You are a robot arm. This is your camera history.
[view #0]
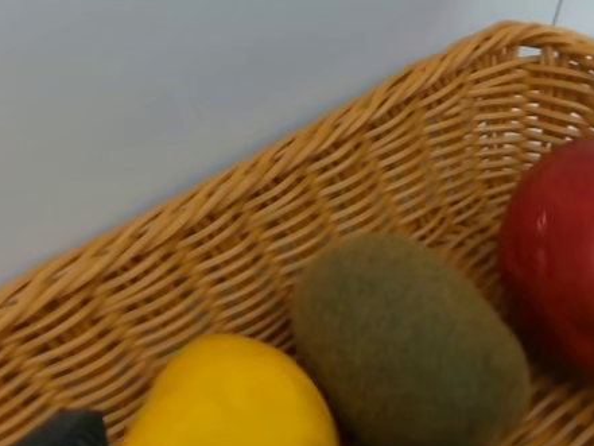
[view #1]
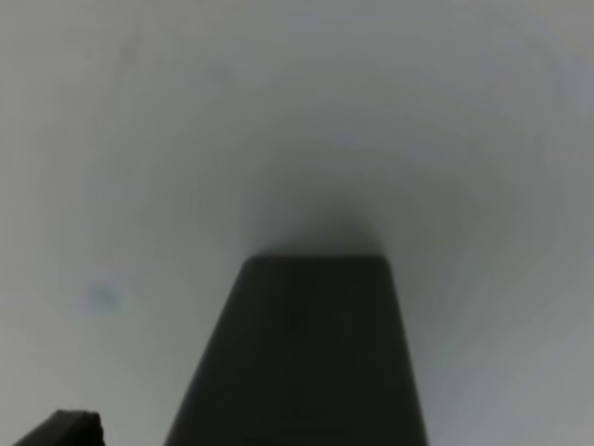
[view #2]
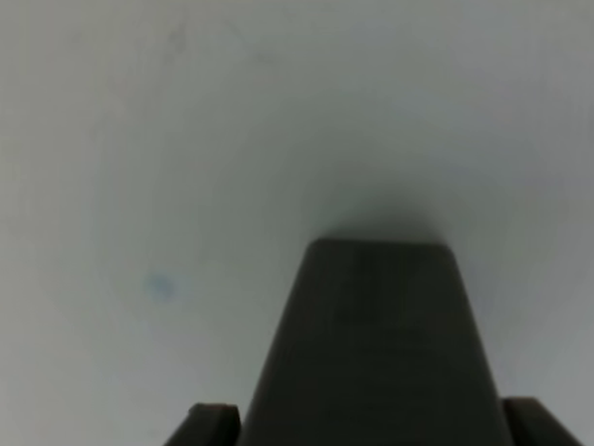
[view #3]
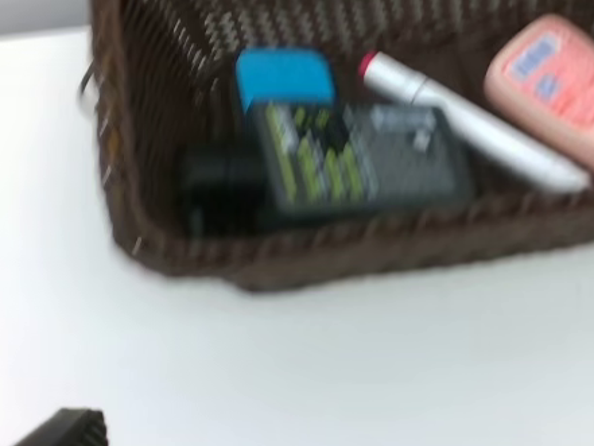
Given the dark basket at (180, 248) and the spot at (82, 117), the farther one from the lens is the spot at (82, 117).
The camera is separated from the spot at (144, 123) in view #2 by eighteen centimetres.
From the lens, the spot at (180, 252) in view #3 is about thirty-three centimetres away.
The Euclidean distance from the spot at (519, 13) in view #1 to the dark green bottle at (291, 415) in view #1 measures ten centimetres.
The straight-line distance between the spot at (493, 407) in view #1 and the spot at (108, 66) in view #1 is eleven centimetres.
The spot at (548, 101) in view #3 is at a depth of forty-one centimetres.
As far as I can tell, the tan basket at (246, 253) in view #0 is twenty-five centimetres from the camera.
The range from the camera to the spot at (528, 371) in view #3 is thirty-nine centimetres.
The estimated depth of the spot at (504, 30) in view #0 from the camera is twenty-eight centimetres.
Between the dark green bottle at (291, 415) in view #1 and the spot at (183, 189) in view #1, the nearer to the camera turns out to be the dark green bottle at (291, 415) in view #1.
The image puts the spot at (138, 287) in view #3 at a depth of forty-three centimetres.
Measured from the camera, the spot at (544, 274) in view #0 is twenty-three centimetres away.
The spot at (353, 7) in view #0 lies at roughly twenty-four centimetres from the camera.
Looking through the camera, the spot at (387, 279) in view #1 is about seventeen centimetres away.
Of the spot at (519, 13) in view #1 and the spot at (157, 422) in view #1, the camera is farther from the spot at (157, 422) in view #1.
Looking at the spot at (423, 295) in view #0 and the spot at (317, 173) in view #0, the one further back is the spot at (317, 173) in view #0.
